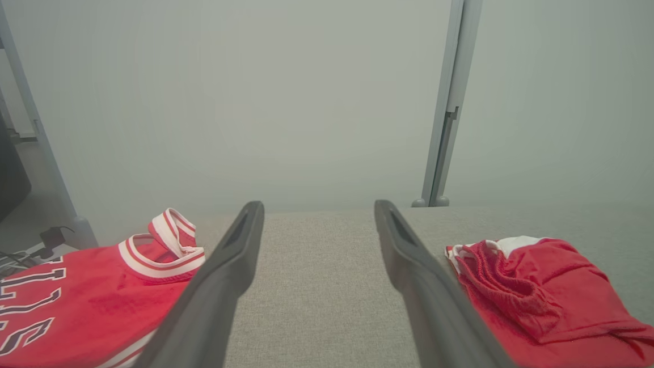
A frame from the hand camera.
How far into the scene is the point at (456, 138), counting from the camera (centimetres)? Depth: 76.7 cm.
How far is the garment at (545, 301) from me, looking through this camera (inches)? Approximately 9.3 in.
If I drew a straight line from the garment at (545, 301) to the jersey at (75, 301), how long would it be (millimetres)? About 427 mm, straight-line.
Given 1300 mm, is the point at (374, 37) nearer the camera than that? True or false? true
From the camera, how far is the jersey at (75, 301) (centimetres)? Close to 24.5 cm.
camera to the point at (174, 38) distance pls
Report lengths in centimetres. Approximately 59.4 cm.
